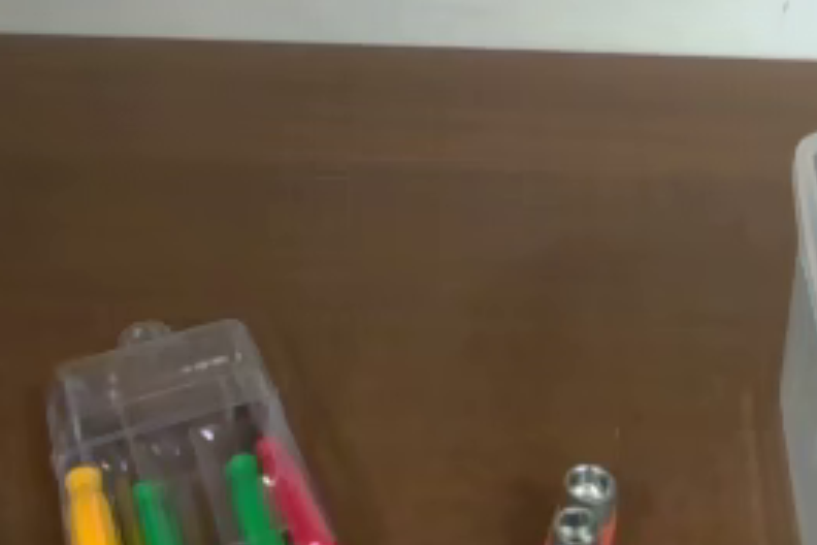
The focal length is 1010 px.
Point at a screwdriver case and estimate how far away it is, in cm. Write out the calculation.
Location: (196, 524)
Edge pixels: (62, 522), (290, 432)
Size in the image = √((290 - 62)² + (522 - 432)²) = 245 px
True size ≈ 7.3 cm
Distance = focal length × true size / size in the image = 1010 × 7.3 / 245 = 30.1 cm
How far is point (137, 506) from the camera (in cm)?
30.7
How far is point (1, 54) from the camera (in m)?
0.621
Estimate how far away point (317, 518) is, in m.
0.302
